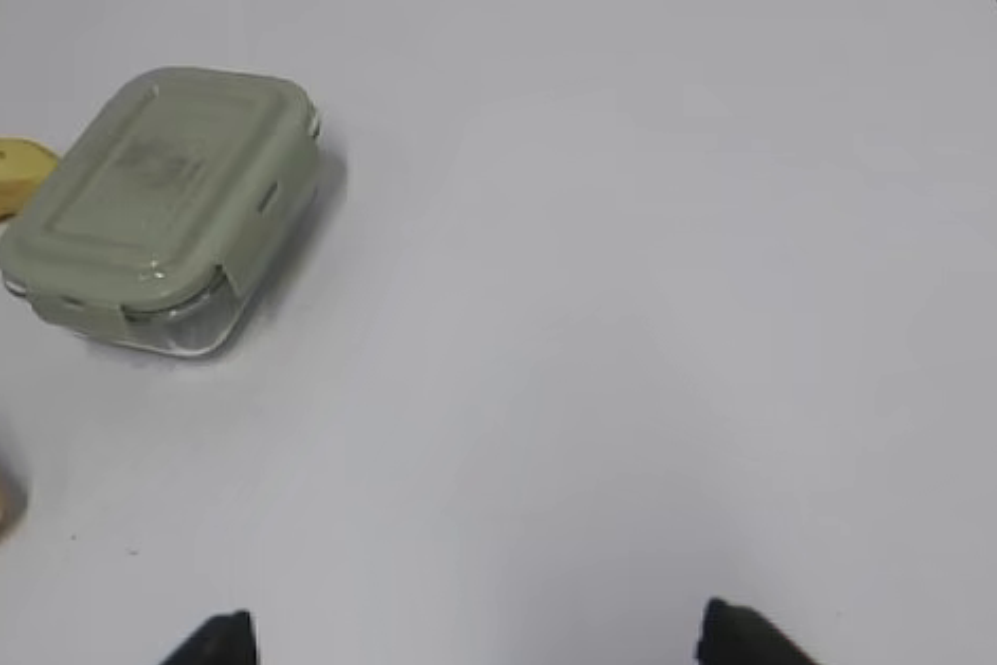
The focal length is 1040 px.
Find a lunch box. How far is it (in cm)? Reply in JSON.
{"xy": [161, 204], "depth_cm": 42.9}
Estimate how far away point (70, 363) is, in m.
0.468
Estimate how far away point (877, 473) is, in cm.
38.4
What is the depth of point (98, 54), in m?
0.603
